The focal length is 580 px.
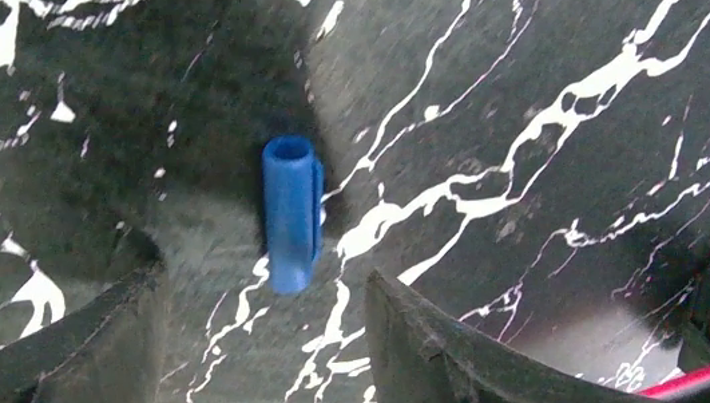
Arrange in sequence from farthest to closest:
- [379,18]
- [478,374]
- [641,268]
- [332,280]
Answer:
[641,268] → [332,280] → [379,18] → [478,374]

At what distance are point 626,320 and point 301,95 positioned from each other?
0.18 meters

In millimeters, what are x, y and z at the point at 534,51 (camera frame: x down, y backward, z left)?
(-34, -140, -41)

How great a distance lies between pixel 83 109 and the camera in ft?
0.36

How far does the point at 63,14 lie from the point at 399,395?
0.09 meters

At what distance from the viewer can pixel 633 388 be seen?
29.8 centimetres

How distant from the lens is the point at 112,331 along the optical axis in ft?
0.31

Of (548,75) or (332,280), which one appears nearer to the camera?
(548,75)

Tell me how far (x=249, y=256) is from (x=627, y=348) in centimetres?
19.0

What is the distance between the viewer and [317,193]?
0.14 metres

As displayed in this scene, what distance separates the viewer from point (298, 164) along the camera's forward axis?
0.415ft

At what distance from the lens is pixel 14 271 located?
0.420ft

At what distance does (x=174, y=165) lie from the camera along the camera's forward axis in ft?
0.41

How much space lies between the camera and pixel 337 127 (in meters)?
0.13

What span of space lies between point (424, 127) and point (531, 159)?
0.04 meters

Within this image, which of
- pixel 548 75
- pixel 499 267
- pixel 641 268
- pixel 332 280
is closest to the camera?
pixel 548 75

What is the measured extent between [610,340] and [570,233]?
0.284 ft

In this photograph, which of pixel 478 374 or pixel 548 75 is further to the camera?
pixel 548 75

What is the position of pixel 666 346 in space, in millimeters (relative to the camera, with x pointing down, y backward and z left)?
(64, -275, -137)

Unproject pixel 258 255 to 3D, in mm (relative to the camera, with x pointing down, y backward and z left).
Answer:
(14, -152, 26)

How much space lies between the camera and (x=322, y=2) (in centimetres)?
11.3

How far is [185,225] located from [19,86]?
0.165 ft
